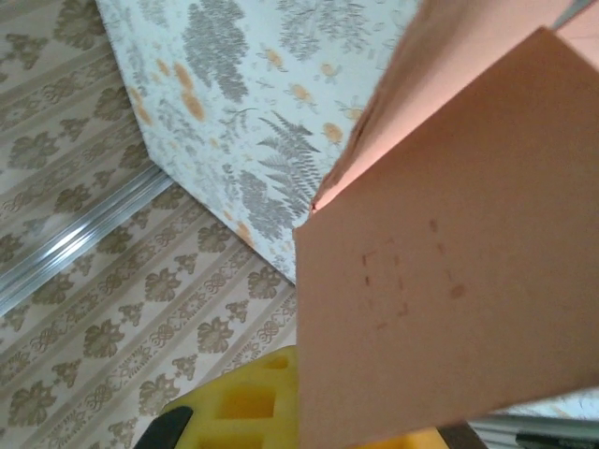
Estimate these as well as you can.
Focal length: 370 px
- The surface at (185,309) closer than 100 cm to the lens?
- yep
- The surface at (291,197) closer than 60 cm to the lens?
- yep
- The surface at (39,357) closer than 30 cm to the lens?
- nope
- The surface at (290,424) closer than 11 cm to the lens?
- yep
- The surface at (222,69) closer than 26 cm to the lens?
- nope
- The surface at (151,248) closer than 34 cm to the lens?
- nope
